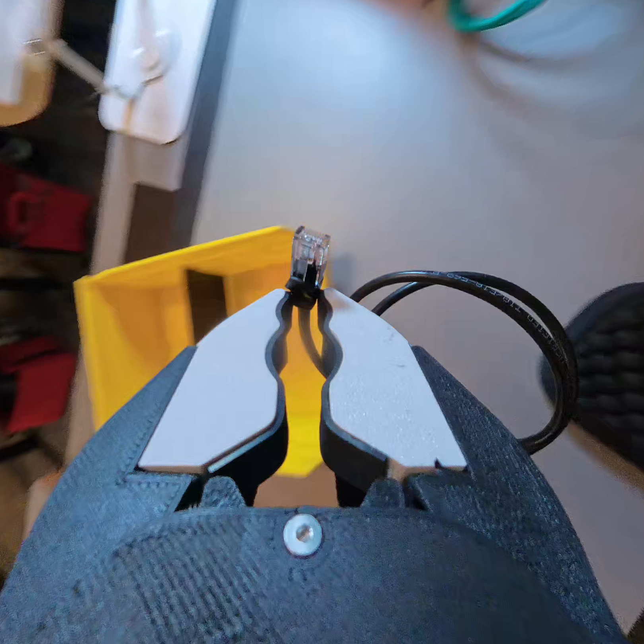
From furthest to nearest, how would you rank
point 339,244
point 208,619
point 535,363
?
point 339,244 > point 535,363 > point 208,619

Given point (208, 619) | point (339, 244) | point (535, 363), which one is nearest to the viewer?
point (208, 619)

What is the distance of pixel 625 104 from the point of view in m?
0.257

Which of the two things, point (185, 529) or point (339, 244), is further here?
point (339, 244)

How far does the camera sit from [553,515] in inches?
2.34

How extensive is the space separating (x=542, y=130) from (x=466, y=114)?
6.3cm

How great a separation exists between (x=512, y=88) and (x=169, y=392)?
360 millimetres

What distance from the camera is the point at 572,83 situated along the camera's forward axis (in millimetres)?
267

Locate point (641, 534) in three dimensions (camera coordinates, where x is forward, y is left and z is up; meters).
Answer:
(0.282, -0.260, -0.174)

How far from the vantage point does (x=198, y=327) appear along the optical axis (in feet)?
1.149

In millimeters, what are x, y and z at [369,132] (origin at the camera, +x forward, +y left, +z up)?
(329, -47, 196)

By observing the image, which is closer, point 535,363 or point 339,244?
point 535,363

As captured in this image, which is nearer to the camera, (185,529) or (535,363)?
(185,529)

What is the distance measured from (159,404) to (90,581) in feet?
0.116

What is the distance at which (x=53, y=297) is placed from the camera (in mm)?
1745

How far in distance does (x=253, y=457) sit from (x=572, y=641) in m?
0.054

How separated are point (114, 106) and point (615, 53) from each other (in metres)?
0.582

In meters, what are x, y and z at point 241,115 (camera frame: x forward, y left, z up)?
(0.382, 0.100, 0.253)

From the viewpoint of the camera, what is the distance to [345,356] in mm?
92

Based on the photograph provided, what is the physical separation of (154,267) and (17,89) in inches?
7.92

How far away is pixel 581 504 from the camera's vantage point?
0.295m

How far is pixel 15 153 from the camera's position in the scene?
1.606 meters

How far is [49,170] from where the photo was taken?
1618 millimetres
